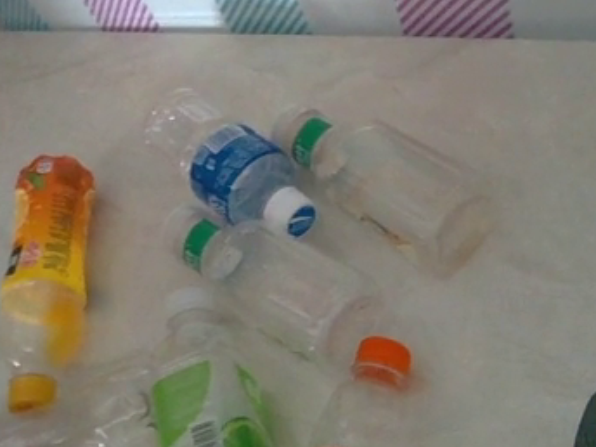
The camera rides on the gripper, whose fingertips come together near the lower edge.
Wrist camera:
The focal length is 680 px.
1. Given the gripper's current pointing direction, how far ahead of the fingertips is the lime-labelled bottle seen at (203,437) in cm? Tell me briefly.
Looks like 19.3 cm.
2. how far sideways is the lime-labelled bottle seen at (203,437) from the tool tip
(Unit: cm) Tell me briefly.
From here, 1.6 cm to the left.
3. Vertically, in the tool's frame, how far is it from the tool tip's line to the lime-labelled bottle seen at (203,437) in cm? Tell me briefly.
Around 21.0 cm down, I think.
